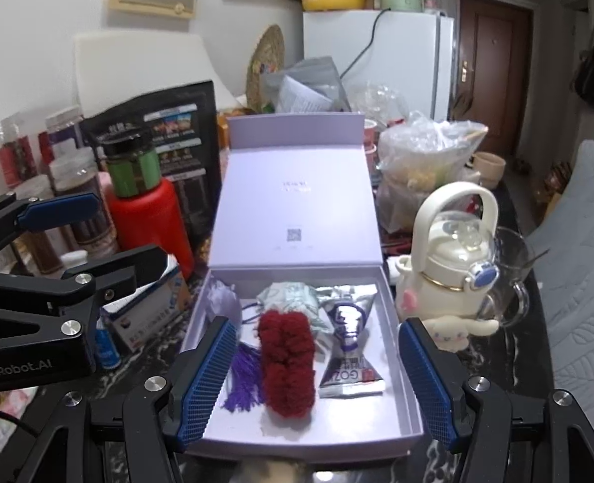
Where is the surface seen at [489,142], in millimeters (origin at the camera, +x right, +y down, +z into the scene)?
(2375, -1233, 3136)

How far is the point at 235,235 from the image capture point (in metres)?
0.41

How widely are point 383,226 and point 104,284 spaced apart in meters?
0.49

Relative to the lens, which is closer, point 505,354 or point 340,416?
point 340,416

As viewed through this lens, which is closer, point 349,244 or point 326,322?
point 326,322

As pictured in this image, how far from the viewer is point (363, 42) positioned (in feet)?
2.72

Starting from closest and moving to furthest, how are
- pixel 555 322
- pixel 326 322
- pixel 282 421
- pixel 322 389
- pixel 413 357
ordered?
1. pixel 413 357
2. pixel 282 421
3. pixel 322 389
4. pixel 326 322
5. pixel 555 322

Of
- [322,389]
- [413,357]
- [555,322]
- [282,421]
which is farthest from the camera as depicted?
[555,322]

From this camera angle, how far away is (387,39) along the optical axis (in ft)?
2.61

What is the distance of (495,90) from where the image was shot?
2745mm

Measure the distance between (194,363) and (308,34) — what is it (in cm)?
109.7

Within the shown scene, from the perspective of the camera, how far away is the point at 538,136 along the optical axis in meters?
2.36

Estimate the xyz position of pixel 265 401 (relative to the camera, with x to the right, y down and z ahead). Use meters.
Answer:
(-0.035, 0.165, 0.286)

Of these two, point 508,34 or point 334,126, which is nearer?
point 334,126

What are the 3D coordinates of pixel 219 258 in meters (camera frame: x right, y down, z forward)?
(-0.101, 0.022, 0.391)

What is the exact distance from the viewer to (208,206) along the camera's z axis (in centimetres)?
49.2

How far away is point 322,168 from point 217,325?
15.09 inches

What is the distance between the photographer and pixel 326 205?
423mm

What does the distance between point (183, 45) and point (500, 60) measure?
3628mm

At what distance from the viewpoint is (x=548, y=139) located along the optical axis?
2.13 m

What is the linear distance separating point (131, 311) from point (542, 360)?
52.3cm

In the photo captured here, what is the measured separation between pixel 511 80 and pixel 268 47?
3.50 meters

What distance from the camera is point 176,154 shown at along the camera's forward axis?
0.44 metres
